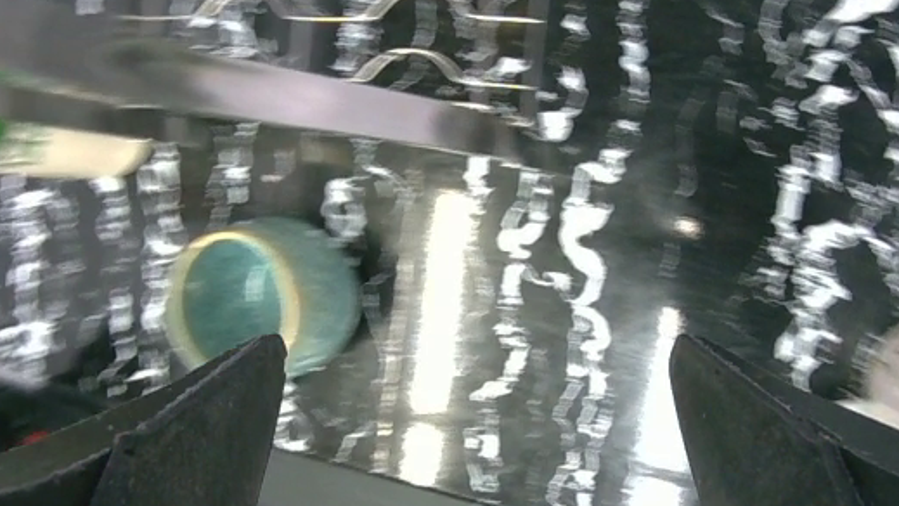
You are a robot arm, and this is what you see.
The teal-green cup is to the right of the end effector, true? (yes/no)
no
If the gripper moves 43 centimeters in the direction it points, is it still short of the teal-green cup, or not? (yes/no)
no
